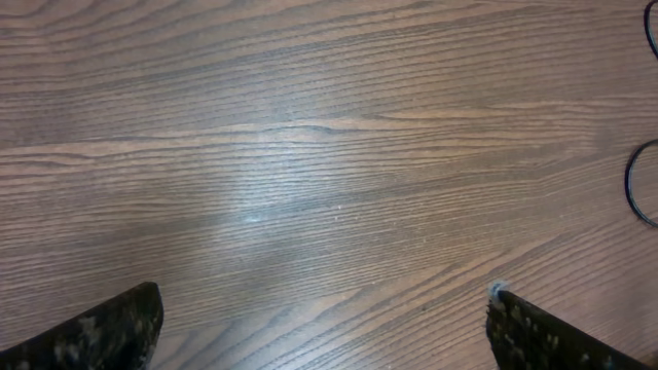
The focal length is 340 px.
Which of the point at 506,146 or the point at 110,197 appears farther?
the point at 506,146

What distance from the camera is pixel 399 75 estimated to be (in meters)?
0.344

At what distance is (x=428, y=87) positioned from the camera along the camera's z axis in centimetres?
35.4

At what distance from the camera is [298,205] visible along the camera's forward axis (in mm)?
303

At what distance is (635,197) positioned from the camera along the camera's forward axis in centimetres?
44.6

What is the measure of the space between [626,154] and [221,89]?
519 millimetres

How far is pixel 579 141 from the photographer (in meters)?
0.419

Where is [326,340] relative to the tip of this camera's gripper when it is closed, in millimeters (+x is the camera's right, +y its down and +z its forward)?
(-2, 108, 208)

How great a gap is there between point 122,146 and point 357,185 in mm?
201

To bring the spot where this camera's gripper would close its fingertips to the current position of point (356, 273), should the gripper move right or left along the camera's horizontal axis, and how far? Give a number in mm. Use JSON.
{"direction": "right", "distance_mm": 26}

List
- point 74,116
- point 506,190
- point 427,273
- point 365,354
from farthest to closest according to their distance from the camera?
point 506,190
point 427,273
point 365,354
point 74,116

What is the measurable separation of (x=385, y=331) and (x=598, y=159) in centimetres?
35.8

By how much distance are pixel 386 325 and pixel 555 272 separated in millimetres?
228

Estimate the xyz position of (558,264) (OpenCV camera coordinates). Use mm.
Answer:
(274, 95, 396)

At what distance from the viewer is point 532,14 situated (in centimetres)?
40.7

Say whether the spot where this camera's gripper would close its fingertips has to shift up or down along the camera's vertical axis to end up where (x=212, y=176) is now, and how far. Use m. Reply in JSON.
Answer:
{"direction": "up", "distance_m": 0.042}

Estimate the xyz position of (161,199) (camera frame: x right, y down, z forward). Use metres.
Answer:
(-0.136, 0.012, 0.269)

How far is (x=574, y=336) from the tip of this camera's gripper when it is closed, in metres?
0.058

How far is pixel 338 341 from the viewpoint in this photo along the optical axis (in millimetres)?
307

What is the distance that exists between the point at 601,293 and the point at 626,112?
246 millimetres

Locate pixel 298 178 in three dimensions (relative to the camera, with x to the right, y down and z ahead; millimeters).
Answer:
(-29, -7, 304)

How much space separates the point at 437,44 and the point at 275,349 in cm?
34.6

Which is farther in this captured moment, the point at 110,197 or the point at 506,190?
the point at 506,190

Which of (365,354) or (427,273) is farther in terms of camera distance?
(427,273)

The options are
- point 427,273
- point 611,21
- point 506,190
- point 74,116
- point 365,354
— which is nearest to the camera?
point 74,116

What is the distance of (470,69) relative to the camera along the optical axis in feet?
1.222

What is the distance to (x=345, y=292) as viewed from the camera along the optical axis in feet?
1.024
